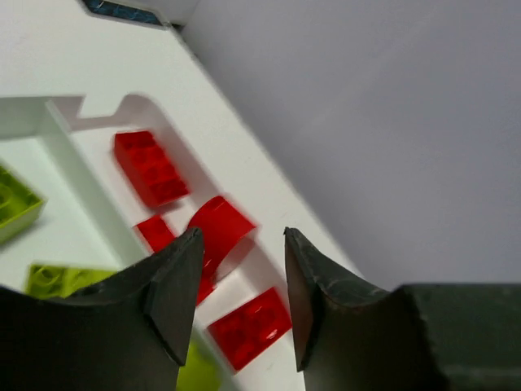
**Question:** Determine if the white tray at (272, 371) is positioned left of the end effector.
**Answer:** no

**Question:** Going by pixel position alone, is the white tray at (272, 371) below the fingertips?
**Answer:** Yes.

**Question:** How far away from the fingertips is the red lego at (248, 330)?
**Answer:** The gap is 3.5 inches.

